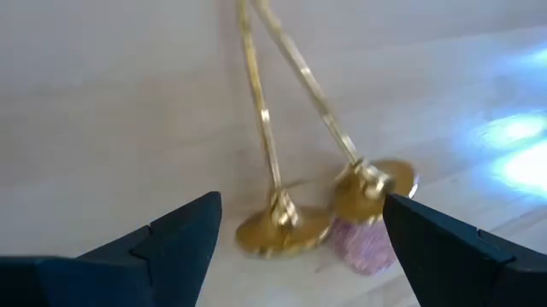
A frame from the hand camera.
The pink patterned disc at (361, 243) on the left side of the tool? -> no
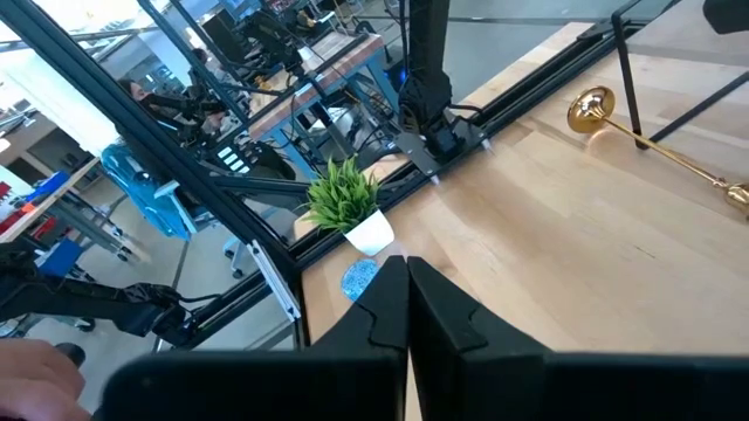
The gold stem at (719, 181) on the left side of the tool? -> no
